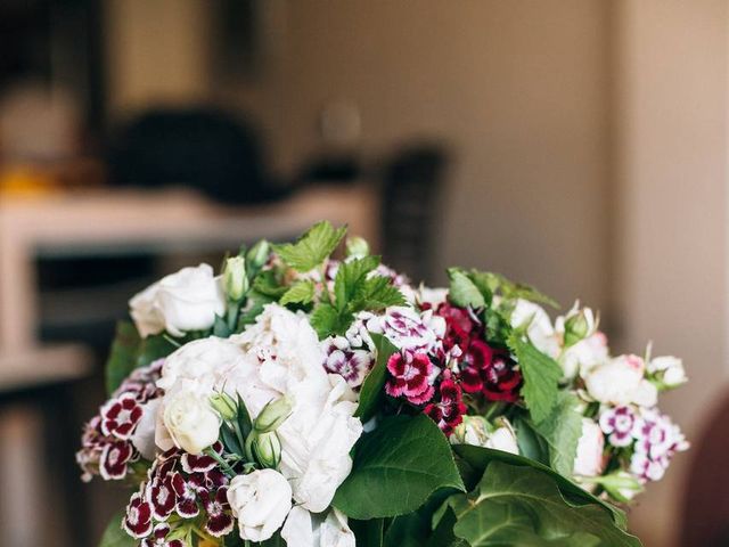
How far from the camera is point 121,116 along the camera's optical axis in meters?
5.38

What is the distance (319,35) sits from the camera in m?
4.27

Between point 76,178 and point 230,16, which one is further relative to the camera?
point 230,16

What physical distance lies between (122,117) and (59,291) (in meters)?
2.86

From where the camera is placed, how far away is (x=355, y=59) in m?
4.00

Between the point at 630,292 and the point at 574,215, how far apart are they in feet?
1.19

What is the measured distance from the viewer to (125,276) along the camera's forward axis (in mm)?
2832

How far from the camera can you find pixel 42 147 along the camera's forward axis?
184 inches

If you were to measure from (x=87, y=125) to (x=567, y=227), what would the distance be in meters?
3.36

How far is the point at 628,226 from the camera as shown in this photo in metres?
2.72

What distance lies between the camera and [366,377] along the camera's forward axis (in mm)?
509

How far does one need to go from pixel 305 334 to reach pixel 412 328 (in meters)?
0.06

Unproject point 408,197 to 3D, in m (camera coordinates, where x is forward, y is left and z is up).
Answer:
(2.72, -0.12, 0.21)

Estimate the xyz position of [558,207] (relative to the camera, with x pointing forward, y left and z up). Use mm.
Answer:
(3053, -602, 203)

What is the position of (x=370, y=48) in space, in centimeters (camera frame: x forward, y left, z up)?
(390, -2, 89)

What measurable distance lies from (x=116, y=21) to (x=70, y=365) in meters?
3.41

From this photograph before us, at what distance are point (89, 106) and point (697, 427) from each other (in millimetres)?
4169

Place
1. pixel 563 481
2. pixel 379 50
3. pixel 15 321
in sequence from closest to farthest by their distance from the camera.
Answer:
pixel 563 481 → pixel 15 321 → pixel 379 50

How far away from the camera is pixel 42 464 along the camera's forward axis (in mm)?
3305

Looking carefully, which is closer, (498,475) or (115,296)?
(498,475)

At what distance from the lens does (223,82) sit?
5.16 metres

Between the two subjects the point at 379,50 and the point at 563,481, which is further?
the point at 379,50

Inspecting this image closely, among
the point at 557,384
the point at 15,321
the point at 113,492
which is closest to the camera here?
the point at 557,384
